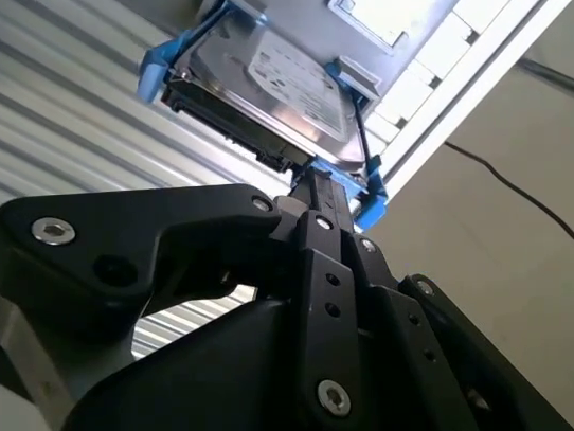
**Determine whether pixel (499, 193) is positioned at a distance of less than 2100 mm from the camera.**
Yes

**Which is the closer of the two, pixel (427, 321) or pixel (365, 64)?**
Pixel (427, 321)

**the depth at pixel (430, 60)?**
310 mm

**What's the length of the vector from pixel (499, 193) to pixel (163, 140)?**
1208 mm

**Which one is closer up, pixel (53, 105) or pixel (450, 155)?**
Pixel (53, 105)

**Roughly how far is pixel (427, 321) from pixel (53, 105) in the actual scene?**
353 mm

